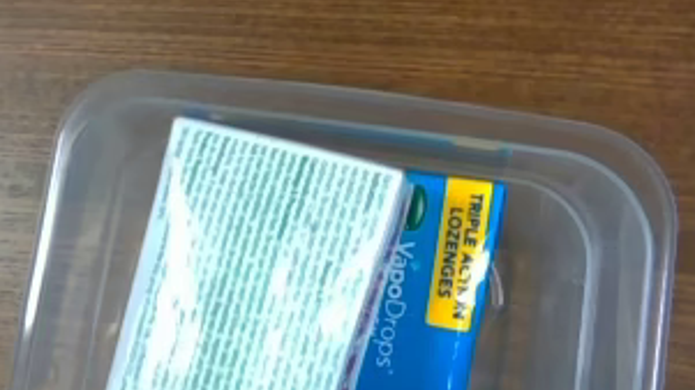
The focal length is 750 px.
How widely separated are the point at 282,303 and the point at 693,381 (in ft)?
0.511

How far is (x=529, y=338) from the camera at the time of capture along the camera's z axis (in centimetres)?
25.4

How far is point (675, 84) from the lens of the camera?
260 mm

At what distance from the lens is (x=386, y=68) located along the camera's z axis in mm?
265

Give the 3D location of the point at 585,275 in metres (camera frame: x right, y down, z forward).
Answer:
(0.074, 0.025, 0.255)

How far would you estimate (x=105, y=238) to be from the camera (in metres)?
0.214

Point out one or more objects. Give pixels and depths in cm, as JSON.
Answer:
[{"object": "blue box", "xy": [442, 331], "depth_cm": 17.7}]

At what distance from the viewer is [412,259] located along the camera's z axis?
0.584ft

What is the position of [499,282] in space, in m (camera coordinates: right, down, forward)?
(0.048, 0.028, 0.256)

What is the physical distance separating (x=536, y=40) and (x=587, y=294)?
0.279ft

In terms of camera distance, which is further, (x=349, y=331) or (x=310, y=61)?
(x=310, y=61)

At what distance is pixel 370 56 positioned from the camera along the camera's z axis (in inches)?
10.46

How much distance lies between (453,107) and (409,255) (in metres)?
0.096

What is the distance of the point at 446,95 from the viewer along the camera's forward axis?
0.859 ft

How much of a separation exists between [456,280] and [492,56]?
111 mm

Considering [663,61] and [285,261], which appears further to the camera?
[663,61]

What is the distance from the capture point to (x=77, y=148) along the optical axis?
174mm

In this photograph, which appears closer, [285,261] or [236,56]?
[285,261]
